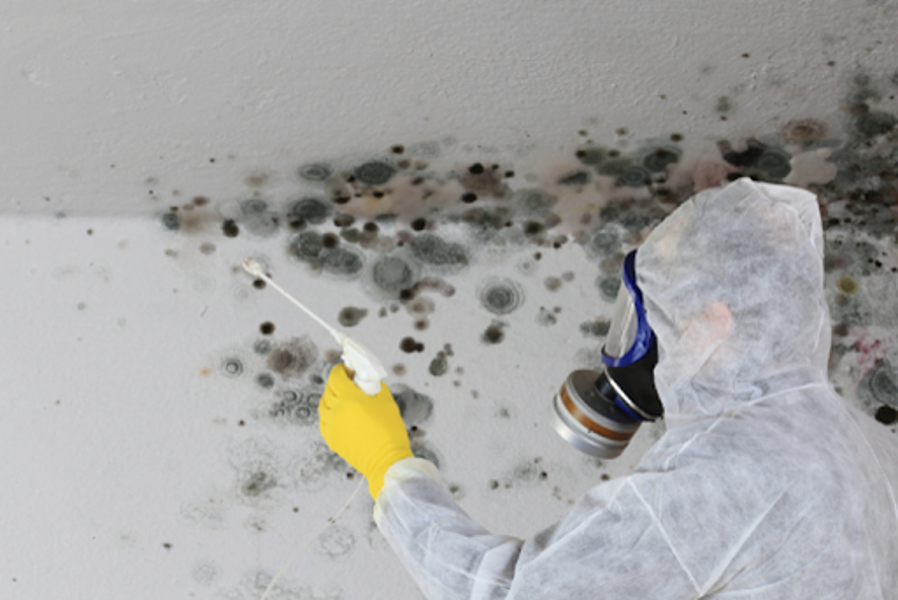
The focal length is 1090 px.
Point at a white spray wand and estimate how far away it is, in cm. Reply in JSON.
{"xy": [349, 346], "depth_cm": 118.3}
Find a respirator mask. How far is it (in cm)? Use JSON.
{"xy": [616, 383], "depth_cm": 117.5}
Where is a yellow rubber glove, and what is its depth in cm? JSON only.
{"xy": [362, 427], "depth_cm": 120.1}
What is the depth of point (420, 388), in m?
1.48
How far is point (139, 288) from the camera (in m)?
1.47
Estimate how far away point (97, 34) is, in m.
1.12
